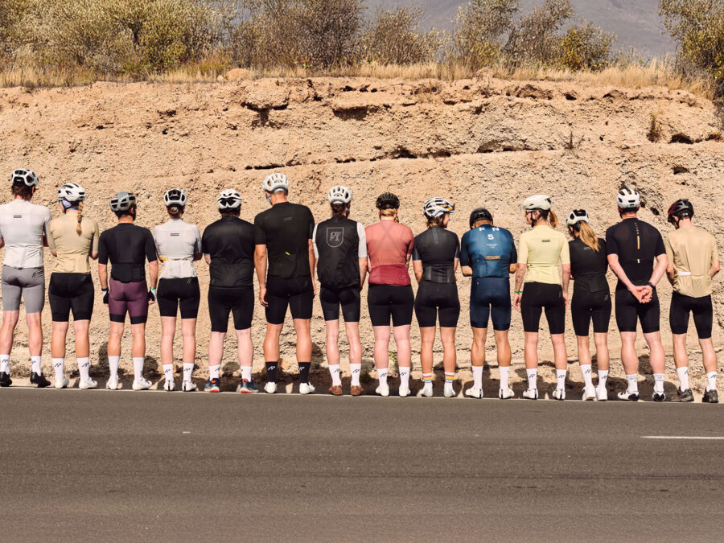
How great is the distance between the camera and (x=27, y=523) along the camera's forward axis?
4941 mm

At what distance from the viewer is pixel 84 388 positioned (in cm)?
1001

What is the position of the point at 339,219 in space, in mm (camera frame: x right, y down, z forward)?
(-269, -635, 9977)

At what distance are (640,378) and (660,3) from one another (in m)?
14.6

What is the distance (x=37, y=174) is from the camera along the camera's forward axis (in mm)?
14633

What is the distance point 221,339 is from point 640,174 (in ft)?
26.8

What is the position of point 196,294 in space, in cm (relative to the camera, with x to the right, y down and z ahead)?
(-204, 28, 1014)

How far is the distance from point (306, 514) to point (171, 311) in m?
5.48

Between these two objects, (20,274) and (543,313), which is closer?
(20,274)

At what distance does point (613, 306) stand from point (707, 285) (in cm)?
391

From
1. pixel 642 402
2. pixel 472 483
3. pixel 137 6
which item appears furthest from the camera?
pixel 137 6

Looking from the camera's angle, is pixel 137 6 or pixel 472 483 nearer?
pixel 472 483

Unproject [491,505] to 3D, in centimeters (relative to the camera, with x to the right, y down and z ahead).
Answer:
(83, 151, 531)

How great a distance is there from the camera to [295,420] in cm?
784

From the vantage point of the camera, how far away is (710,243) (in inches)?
404

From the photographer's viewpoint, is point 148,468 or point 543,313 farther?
point 543,313

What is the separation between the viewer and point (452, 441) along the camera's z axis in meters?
7.01

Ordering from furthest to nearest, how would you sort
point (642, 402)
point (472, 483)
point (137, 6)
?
point (137, 6) → point (642, 402) → point (472, 483)

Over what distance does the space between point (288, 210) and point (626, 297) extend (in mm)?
4274

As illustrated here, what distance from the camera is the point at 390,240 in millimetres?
9945

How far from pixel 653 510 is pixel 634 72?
11.5 m

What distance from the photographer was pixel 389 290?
9.90 meters

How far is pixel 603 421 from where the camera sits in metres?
8.08
